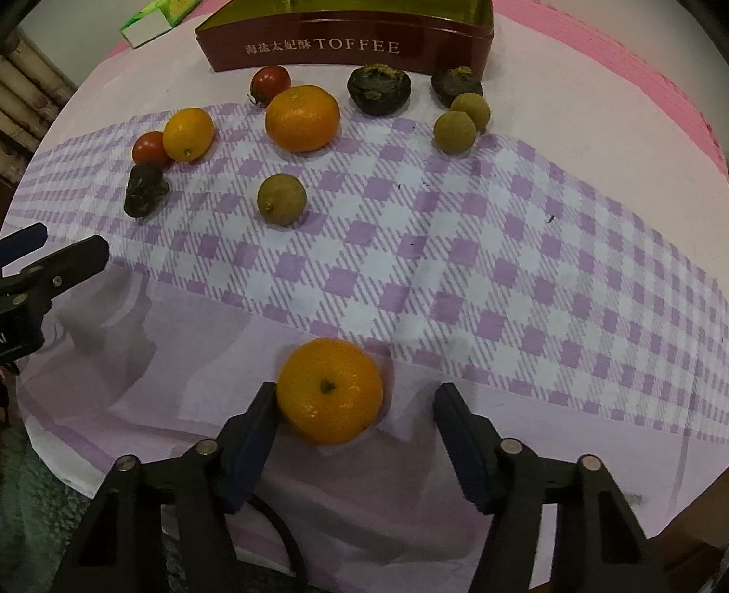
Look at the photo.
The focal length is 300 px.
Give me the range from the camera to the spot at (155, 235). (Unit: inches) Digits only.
5.9
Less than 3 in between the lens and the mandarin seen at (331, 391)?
no
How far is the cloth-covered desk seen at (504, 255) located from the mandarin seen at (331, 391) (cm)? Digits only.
10.3
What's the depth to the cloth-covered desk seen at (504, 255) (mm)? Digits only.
134
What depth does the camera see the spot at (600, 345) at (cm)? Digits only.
12.4
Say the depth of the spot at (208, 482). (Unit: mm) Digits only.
57
